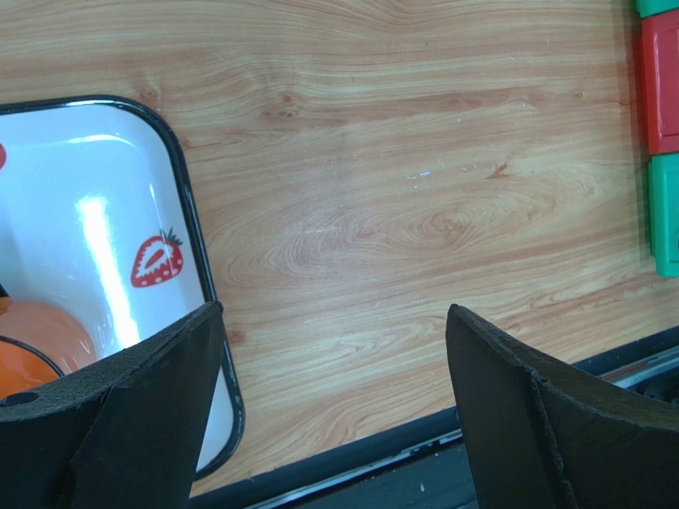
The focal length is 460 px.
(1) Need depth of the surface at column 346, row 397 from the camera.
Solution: 37.9 centimeters
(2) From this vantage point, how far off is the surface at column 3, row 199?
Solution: 27.4 centimeters
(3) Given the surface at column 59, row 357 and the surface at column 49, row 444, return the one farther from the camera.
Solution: the surface at column 59, row 357
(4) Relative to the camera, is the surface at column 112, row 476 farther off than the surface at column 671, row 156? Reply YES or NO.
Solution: NO
